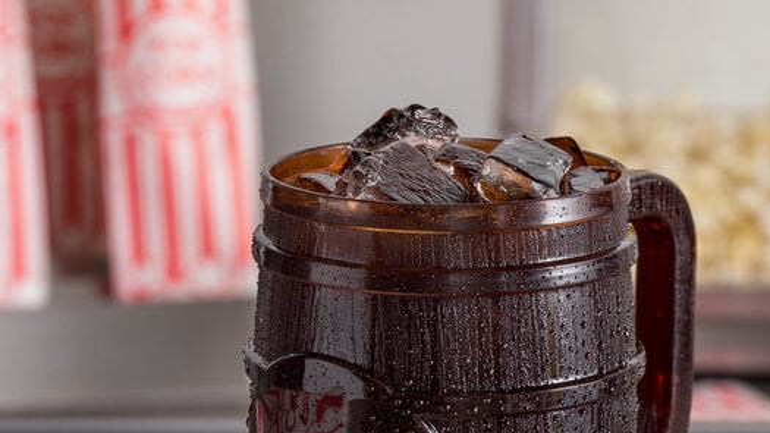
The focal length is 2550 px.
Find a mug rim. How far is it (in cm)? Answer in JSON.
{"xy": [433, 212], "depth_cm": 59.2}
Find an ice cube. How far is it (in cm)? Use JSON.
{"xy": [402, 178], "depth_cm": 61.1}
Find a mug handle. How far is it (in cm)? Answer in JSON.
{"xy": [662, 336], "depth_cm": 68.6}
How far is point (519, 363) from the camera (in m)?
0.601
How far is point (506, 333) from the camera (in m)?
0.599
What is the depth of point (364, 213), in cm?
59.7
